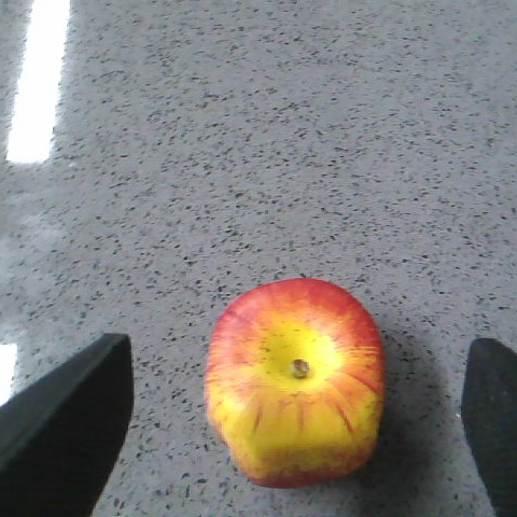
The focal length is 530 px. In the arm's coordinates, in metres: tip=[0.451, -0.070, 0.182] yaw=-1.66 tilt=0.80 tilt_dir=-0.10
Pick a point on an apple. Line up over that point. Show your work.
Apple: pixel (295, 371)
Going straight down, the gripper lands at: (296, 406)
Gap right in the image ≈ 0.000 m
Gap up in the image ≈ 0.011 m
Image right, in the arm's axes = (cos(yaw), sin(yaw)) = (cos(-1.66), sin(-1.66)) = (-0.089, -0.996)
Image up, in the arm's axes = (-sin(yaw), cos(yaw)) = (0.996, -0.089)
Move = gap right · image right + gap up · image up = 0.000 · (-0.089, -0.996) + 0.011 · (0.996, -0.089) = (0.011, -0.001) m
Target = tip + move = (0.451, -0.070) + (0.011, -0.001) = (0.462, -0.071) m
Length of the move = √(0.011² + (-0.001)²) = 0.011 m
Lined up before moving (within 0.02 m)? 0.011 < 0.02, so yes
